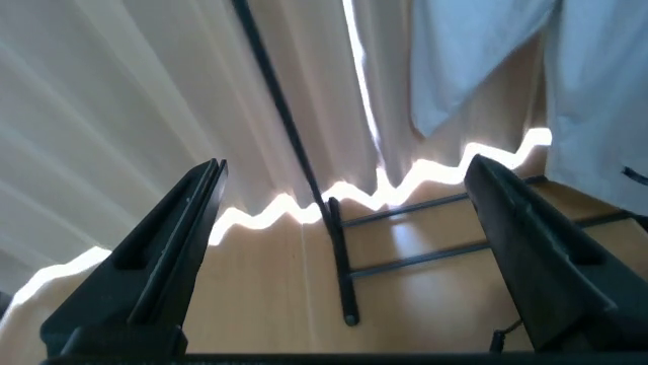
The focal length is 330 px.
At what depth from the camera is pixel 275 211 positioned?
3.365 ft

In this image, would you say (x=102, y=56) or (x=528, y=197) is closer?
(x=528, y=197)

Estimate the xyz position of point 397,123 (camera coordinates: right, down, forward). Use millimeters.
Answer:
(182, -141, 791)

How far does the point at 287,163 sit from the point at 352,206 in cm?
26.7

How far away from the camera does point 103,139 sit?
74.3 centimetres

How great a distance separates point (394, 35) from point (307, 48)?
16.8 centimetres

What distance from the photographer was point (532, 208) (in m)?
0.128

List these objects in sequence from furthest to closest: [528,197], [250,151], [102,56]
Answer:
1. [250,151]
2. [102,56]
3. [528,197]

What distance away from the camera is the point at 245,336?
0.853m

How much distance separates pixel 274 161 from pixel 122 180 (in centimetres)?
39.5

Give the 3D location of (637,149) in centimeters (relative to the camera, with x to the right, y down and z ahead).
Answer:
(46.4, -4.7, 48.1)

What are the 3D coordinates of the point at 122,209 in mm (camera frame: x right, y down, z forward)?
(-563, 77, 929)

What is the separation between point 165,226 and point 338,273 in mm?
787

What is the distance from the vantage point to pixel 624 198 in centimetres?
53.8

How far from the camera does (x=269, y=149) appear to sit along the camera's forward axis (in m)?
0.802

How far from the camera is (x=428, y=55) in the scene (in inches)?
22.20

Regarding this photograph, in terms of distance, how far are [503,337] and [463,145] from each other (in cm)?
46.1

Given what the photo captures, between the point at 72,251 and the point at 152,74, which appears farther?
the point at 72,251

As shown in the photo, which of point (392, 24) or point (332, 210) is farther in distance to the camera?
point (332, 210)

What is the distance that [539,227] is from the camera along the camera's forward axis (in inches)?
4.70

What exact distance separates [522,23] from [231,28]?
18.57 inches

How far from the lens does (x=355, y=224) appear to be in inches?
37.78

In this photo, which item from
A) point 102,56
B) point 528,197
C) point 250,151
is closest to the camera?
point 528,197
